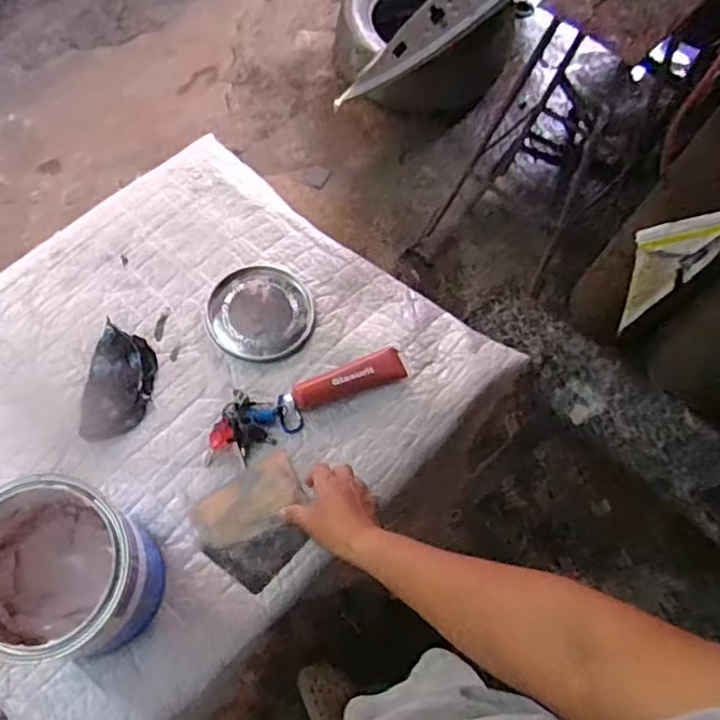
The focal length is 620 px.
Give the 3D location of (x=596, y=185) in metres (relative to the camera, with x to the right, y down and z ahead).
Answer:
(0.663, -0.497, 1.973)

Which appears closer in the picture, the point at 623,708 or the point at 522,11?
the point at 623,708

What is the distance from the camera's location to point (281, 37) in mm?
2219

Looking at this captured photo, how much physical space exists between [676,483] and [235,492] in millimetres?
855

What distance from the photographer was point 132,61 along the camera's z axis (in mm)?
2137

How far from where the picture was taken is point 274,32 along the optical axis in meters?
2.214

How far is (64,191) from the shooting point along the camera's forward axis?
1811 millimetres

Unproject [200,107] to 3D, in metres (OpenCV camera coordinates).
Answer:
(-0.541, -0.826, 2.044)

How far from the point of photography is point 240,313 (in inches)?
34.02

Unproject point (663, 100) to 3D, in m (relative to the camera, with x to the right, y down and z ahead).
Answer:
(0.648, -0.564, 1.532)

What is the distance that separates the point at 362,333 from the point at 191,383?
251mm

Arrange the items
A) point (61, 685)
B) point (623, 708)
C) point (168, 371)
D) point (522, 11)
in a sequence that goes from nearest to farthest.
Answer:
point (623, 708), point (61, 685), point (168, 371), point (522, 11)

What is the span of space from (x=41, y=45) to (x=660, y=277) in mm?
2109

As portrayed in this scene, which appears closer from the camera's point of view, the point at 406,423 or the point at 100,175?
the point at 406,423

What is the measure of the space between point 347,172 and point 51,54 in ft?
3.772

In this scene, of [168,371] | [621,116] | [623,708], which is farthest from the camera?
[621,116]

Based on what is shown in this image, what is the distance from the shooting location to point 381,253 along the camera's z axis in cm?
190.5

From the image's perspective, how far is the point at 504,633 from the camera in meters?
0.484

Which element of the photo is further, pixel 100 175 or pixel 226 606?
pixel 100 175

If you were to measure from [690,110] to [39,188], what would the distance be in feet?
5.509

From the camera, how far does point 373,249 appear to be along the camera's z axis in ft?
6.257

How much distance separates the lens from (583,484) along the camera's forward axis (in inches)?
63.07

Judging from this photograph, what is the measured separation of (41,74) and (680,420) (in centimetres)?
218.3
